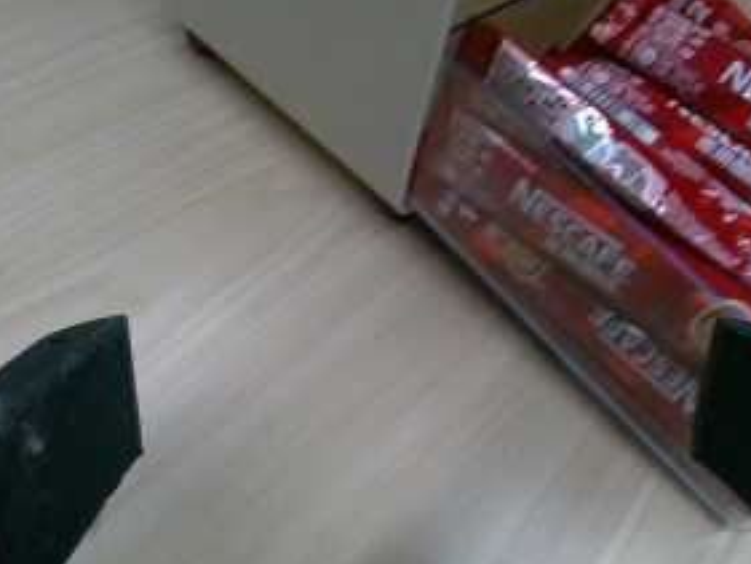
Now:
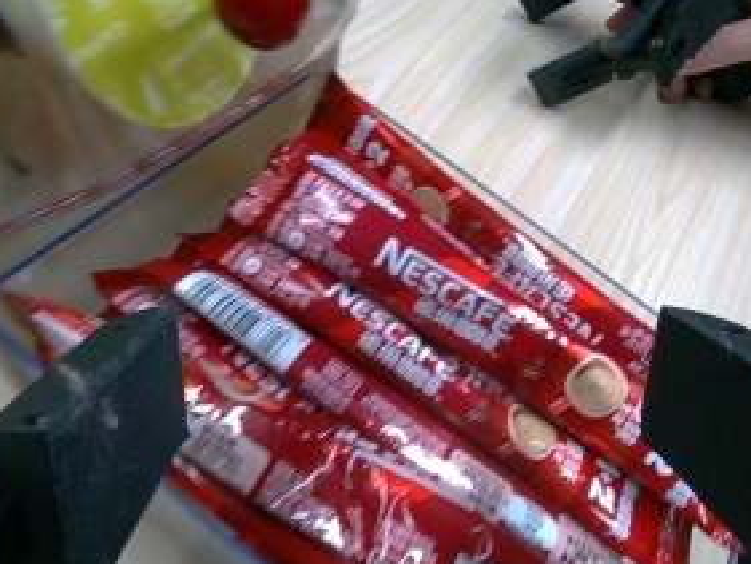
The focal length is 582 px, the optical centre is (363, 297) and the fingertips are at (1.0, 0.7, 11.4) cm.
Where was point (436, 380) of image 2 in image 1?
out of view
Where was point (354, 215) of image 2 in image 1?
[702, 41]
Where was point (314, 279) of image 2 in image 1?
[655, 93]
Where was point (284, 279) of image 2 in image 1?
[630, 90]
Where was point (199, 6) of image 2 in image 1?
out of view
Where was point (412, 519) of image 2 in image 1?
out of view
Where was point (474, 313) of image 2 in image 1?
out of view
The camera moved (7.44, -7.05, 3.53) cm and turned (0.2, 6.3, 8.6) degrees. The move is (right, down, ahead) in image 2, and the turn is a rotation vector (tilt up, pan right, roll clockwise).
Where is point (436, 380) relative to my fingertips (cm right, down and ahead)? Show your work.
Same point in image 1: out of view, so can't triangulate
Estimated depth ≈ 14.6 cm
Right of the camera = (x - centre x) * depth / focal length = (436 - 363) * 14.6 / 582 = 1.8 cm
Down from the camera = (y - centre y) * depth / focal length = (380 - 297) * 14.6 / 582 = 2.1 cm
Offset = (right, down, depth) - fingertips = (1.8, 2.1, 14.6) - (1.0, 0.7, 11.4) = (0.8, 1.4, 3.2) cm
Between the fingers? no
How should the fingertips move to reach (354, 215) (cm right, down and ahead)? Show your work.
Same point in image 1: (702, 41)
Lens distortion: small
With the camera's turn undone = (702, 41) rotated by (-0.2, -6.3, -8.6) degrees = (582, 16)
Parallax in x = 582 - 354 = 228 px
Pixels from centre = 582 - 363 = 219 px
Depth = (focal length * move right - pixels from centre * move ahead) / parallax = (582 * 7.44 - 219 * 3.53) / 228 = (4330.08 - 773.07) / 228 = 3557.01 / 228 = 15.6 cm
Right of the camera = (x - centre x) * depth / focal length = (354 - 363) * 15.6 / 582 = -0.2 cm
Down from the camera = (y - centre y) * depth / focal length = (215 - 297) * 15.6 / 582 = -2.2 cm
Offset = (right, down, depth) - fingertips = (-0.2, -2.2, 15.6) - (1.0, 0.7, 11.4) = (-1.2, -2.9, 4.2) cm
Between the fingers? no
